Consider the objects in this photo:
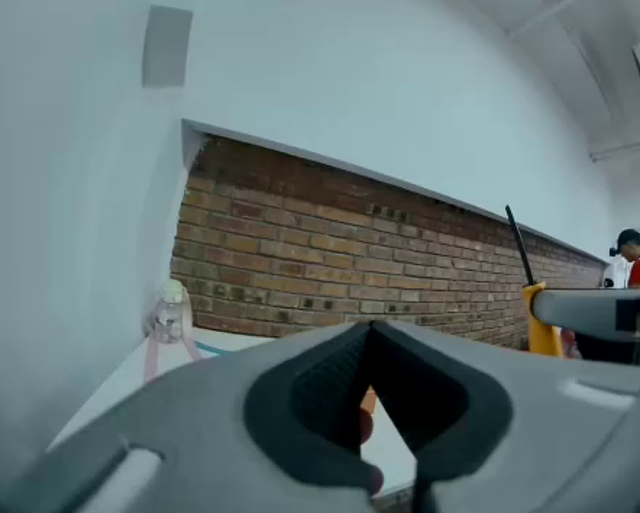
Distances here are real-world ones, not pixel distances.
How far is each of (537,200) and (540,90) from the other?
118.2 centimetres

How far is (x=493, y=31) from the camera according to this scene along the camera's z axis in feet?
2.492

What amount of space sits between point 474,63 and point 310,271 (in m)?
1.454

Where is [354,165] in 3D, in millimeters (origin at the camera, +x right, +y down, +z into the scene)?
(108, -305, 690)

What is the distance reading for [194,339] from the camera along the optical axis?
68.9 cm

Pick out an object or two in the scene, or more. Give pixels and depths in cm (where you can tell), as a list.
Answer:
- container (368, 406)
- screwdriver (530, 292): 12.2 cm

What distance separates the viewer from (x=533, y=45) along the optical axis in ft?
2.549

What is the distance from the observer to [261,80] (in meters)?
0.566

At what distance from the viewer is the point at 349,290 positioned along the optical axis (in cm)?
88.2

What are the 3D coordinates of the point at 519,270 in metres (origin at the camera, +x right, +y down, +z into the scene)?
(1.375, 0.158, 1.161)

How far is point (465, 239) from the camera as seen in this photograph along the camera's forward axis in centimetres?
100.4

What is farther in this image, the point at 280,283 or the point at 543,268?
the point at 543,268

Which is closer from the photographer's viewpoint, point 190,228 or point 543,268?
point 190,228

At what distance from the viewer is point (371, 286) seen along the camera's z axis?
90.1 centimetres

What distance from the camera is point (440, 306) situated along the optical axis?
998 millimetres

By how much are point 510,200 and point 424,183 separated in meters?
0.648

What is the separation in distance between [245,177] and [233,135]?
15.9 centimetres

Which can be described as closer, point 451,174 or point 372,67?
point 372,67
